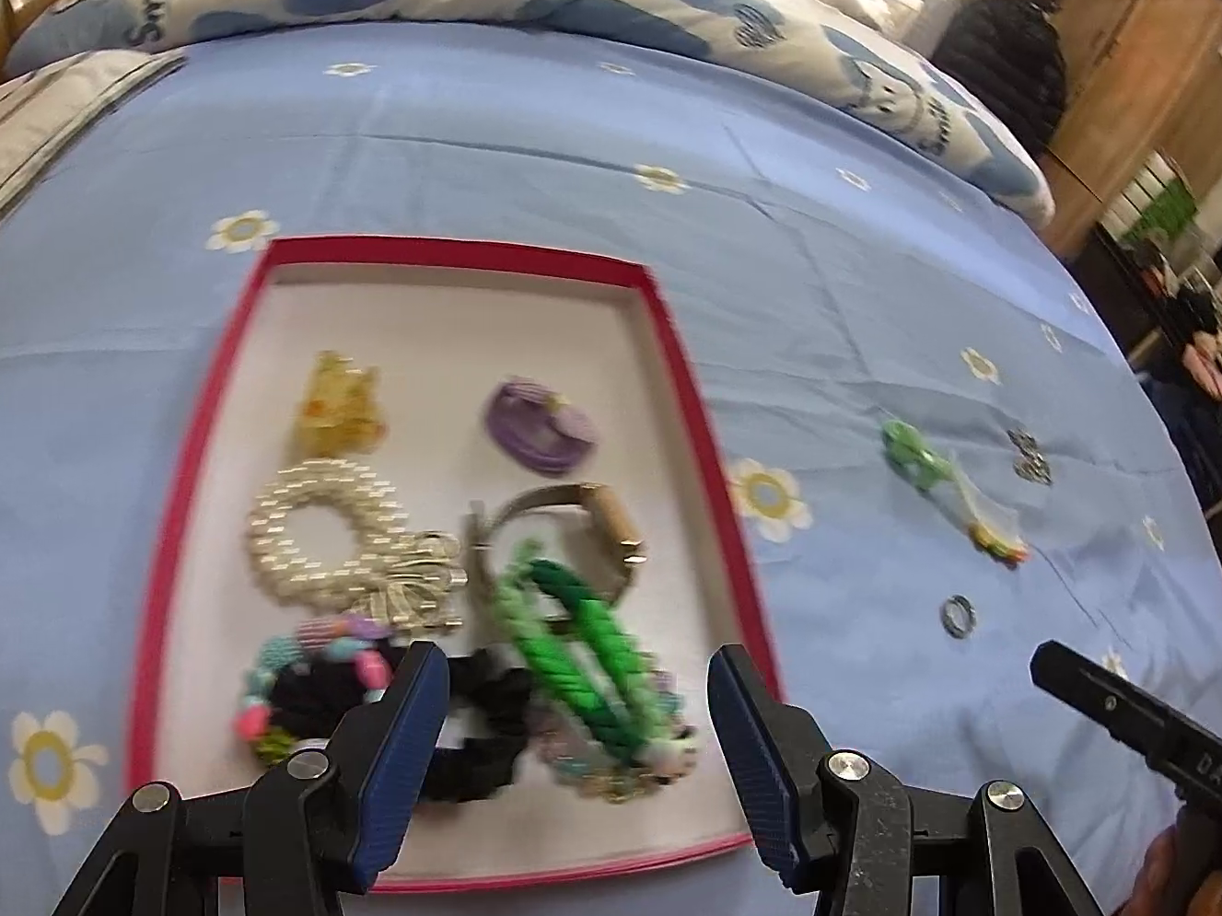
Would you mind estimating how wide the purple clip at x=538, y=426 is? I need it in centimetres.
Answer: Around 3.5 centimetres
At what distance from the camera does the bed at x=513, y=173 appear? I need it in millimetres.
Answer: Around 363 millimetres
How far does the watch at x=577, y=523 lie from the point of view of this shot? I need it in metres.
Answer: Around 0.233 metres
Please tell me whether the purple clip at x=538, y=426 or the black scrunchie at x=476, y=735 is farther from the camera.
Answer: The purple clip
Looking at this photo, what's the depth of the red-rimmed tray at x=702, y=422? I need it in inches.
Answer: Around 9.7 inches
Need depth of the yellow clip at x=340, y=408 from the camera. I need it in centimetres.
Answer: Around 20.7 centimetres
